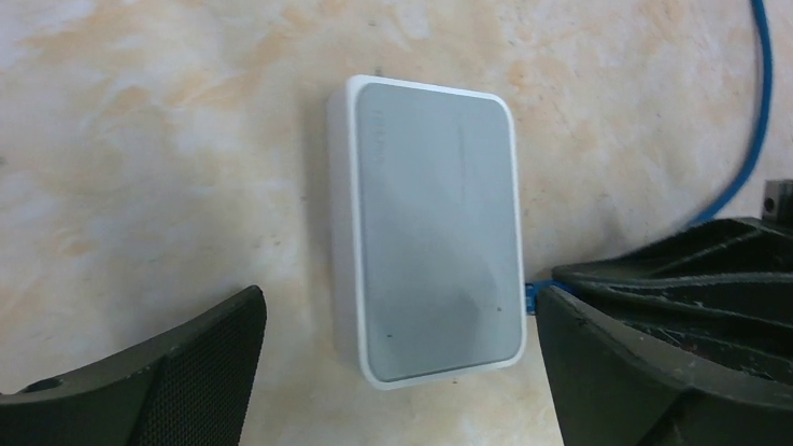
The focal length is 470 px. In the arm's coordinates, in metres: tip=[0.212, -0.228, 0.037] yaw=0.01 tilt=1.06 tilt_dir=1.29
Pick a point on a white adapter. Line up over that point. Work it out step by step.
White adapter: at (421, 136)
Where the gripper would land: (396, 298)
Offset right in the image ~ 0.008 m
Offset up in the image ~ 0.056 m
Image right, in the arm's axes = (cos(yaw), sin(yaw)) = (cos(0.01), sin(0.01)) = (1.000, 0.010)
Image up, in the arm's axes = (-sin(yaw), cos(yaw)) = (-0.010, 1.000)
Move = offset right * image right + offset up * image up = 0.008 * (1.000, 0.010) + 0.056 * (-0.010, 1.000) = (0.007, 0.056) m
New position = tip + move = (0.212, -0.228) + (0.007, 0.056) = (0.219, -0.172) m
Distance to move = sqrt(0.007**2 + 0.056**2) = 0.056 m
Lined up to begin with (within 0.02 m)? 0.056 >= 0.02, so no
